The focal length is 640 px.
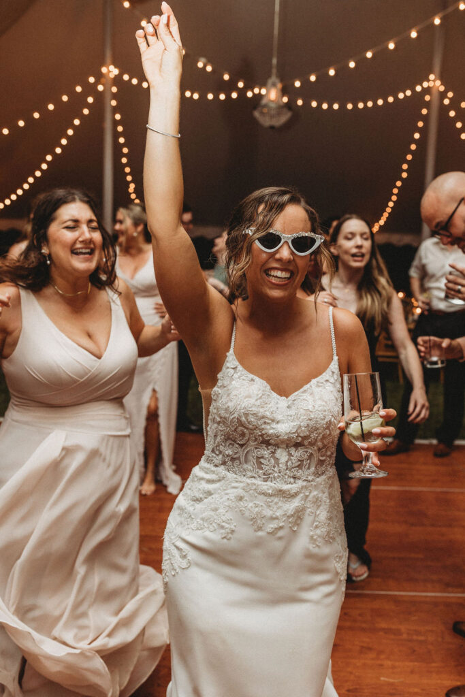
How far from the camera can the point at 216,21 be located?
6.36 m

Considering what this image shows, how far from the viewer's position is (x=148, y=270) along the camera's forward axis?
13.6 feet

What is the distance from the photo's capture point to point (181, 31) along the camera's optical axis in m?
6.14

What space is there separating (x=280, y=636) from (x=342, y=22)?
6323 mm

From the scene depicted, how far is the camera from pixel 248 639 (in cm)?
145

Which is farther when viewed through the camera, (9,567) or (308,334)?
(9,567)

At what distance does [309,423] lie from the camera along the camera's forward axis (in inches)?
57.9

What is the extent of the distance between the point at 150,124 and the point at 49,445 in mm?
1180

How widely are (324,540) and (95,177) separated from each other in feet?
18.8

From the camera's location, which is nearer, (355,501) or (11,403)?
(11,403)

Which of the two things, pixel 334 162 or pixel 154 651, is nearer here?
pixel 154 651

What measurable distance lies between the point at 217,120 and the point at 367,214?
208 cm

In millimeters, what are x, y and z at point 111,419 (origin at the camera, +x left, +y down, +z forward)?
(422, 249, 2252)

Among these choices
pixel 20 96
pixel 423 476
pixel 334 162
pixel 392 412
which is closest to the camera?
pixel 392 412

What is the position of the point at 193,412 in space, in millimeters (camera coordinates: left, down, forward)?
(391, 641, 6480)

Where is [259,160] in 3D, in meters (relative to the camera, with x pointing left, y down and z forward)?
(-0.31, -2.22, 7.62)

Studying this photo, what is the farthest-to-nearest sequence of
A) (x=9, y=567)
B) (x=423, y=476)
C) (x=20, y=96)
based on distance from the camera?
1. (x=20, y=96)
2. (x=423, y=476)
3. (x=9, y=567)

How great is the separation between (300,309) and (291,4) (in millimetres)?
5906

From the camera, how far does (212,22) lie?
632 centimetres

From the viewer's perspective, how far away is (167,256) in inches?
51.1

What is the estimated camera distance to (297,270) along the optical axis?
1475 mm

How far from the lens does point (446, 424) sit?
17.4 ft

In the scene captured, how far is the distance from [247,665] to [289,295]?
85cm
